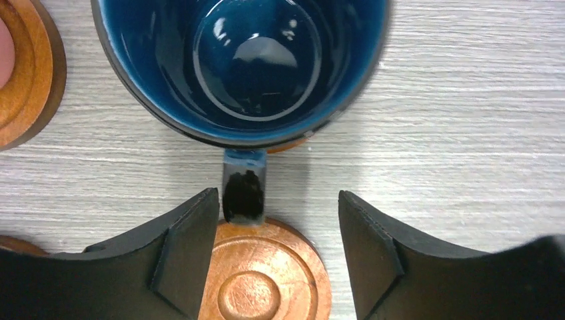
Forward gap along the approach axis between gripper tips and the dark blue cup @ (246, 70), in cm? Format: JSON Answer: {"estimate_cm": 6.5}
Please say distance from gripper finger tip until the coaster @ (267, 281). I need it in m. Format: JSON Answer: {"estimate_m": 0.071}
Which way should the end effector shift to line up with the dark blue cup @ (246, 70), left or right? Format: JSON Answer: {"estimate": "left"}
